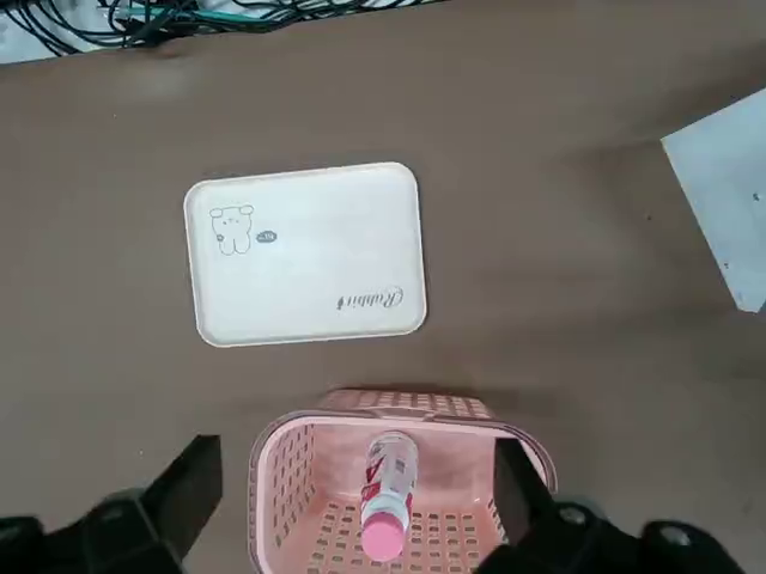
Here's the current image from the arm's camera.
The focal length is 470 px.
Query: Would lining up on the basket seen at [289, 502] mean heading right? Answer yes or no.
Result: no
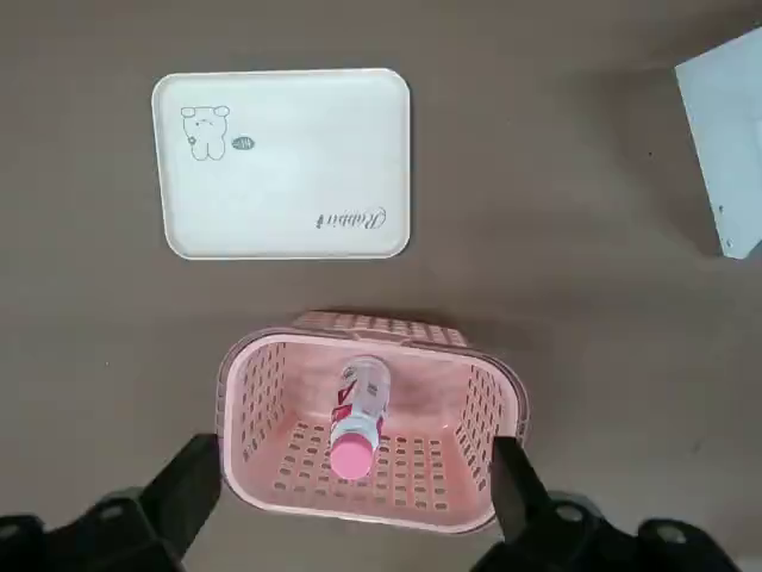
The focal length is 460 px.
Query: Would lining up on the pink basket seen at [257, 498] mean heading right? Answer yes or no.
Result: no
